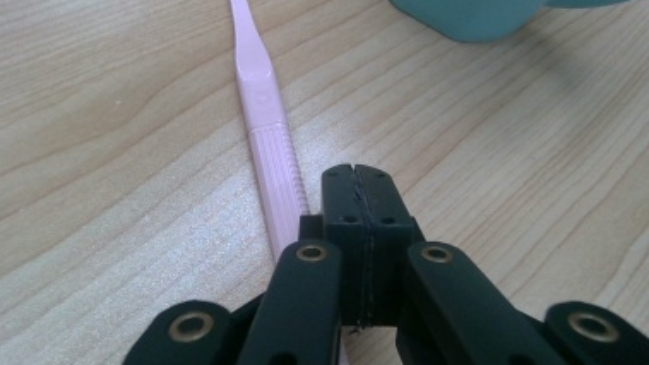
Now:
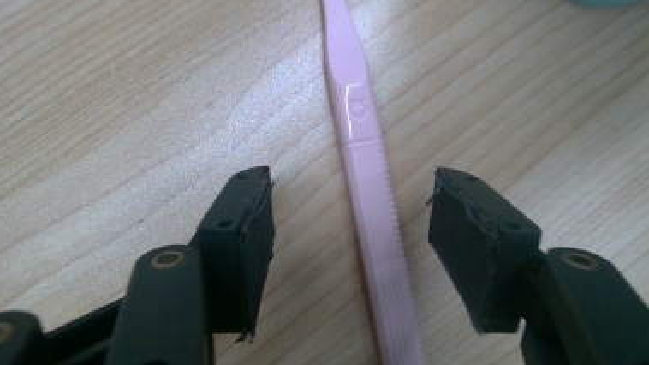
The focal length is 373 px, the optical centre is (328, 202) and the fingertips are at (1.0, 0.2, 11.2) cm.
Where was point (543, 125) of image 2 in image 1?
[444, 127]
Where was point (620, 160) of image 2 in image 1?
[519, 156]
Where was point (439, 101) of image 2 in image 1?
[345, 105]
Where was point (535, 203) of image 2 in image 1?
[449, 192]
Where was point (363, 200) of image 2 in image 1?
[267, 180]
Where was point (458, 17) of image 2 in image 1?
[356, 44]
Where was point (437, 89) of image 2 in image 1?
[343, 95]
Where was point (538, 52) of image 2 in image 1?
[428, 71]
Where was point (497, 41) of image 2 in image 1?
[392, 62]
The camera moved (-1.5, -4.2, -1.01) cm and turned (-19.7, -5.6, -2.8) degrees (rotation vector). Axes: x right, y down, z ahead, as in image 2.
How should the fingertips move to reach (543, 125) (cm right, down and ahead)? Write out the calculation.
Match in image 1: (444, 127)
Lens distortion: small
Corrected for the turn = (444, 127) rotated by (19.7, 5.6, 2.8) degrees = (514, -21)
Shift in y = -21 - 125 = -146 px
Pixels from centre = -21 - 202 = -223 px
Depth = (focal length · move down - pixels from centre · move ahead) / shift = (373 · (-4.2) - (-223) · (-1.01)) / (-146) = (-1566.6 - 225.23) / (-146) = -1791.83 / (-146) = 12.3 cm
Right of the camera = (x - centre x) · depth / focal length = (543 - 328) · 12.3 / 373 = 7.1 cm
Down from the camera = (y - centre y) · depth / focal length = (125 - 202) · 12.3 / 373 = -2.5 cm
Offset = (right, down, depth) - fingertips = (7.1, -2.5, 12.3) - (1.0, 0.2, 11.2) = (6.1, -2.7, 1.1) cm
Is that point where the fingertips would close? no
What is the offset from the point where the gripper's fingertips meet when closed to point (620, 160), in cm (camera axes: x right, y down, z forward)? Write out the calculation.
Match in image 1: (519, 156)
Lens distortion: small
Corrected for the turn = (519, 156) rotated by (19.7, 5.6, 2.8) degrees = (599, 19)
Shift in y = 19 - 160 = -141 px
Pixels from centre = 19 - 202 = -183 px
Depth = (focal length · move down - pixels from centre · move ahead) / shift = (373 · (-4.2) - (-183) · (-1.01)) / (-141) = (-1566.6 - 184.83) / (-141) = -1751.43 / (-141) = 12.4 cm
Right of the camera = (x - centre x) · depth / focal length = (620 - 328) · 12.4 / 373 = 9.7 cm
Down from the camera = (y - centre y) · depth / focal length = (160 - 202) · 12.4 / 373 = -1.4 cm
Offset = (right, down, depth) - fingertips = (9.7, -1.4, 12.4) - (1.0, 0.2, 11.2) = (8.7, -1.6, 1.2) cm
Is that point where the fingertips would close? no
